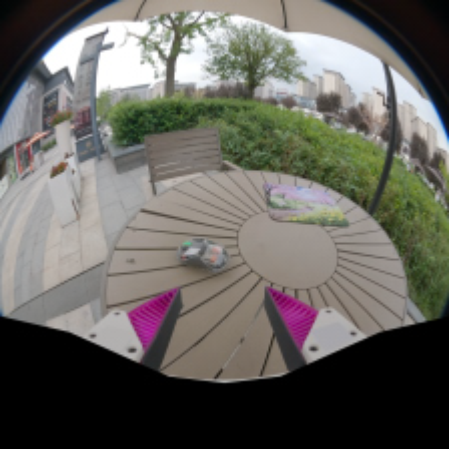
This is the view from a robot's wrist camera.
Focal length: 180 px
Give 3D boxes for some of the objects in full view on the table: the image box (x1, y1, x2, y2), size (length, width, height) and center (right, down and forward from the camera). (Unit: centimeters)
1. toy car: [178, 239, 229, 271]; [9.7, 4.9, 2.9]; [-4.2, 5.9, 33.0] cm

